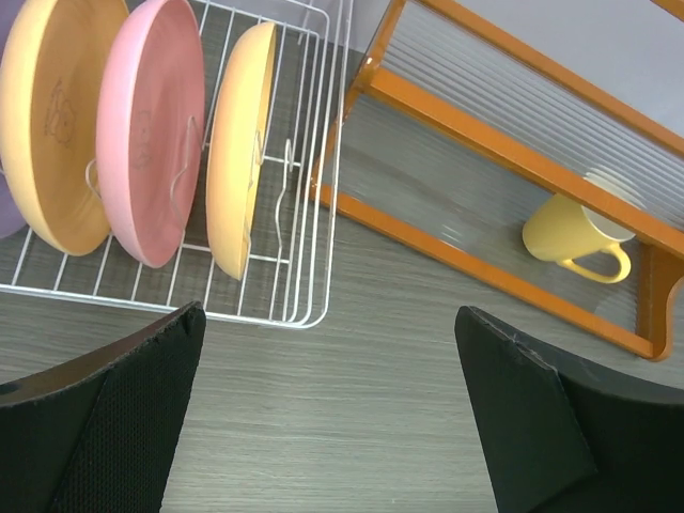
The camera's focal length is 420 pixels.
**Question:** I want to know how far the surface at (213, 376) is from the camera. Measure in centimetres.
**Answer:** 37.5 cm or so.

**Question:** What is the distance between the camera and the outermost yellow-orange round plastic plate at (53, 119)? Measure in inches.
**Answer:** The outermost yellow-orange round plastic plate at (53, 119) sits about 11.3 in away.

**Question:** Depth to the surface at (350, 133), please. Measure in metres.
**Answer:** The depth is 0.501 m.

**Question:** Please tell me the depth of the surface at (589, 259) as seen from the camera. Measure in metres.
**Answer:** It's about 0.550 m away.

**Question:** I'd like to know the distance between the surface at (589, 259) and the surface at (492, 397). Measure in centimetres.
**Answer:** Straight line: 52.2 cm.

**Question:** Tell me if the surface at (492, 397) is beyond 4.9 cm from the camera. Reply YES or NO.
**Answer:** YES.

